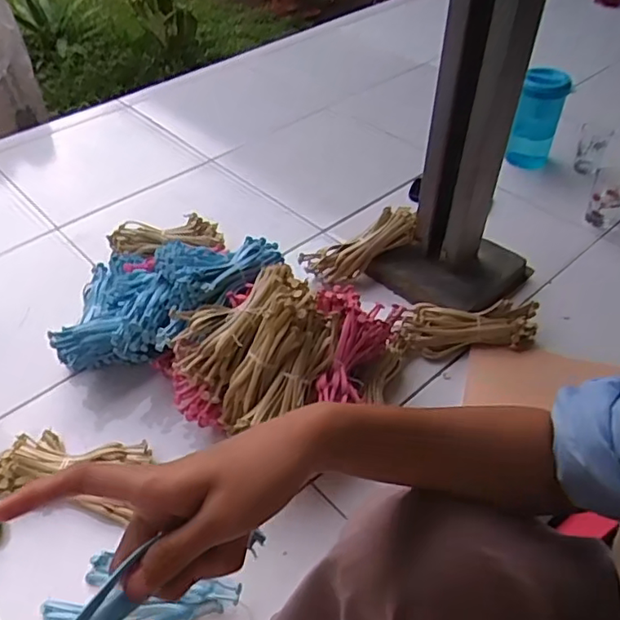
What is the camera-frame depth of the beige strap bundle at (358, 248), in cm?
108.0
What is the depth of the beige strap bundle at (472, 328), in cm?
96.2
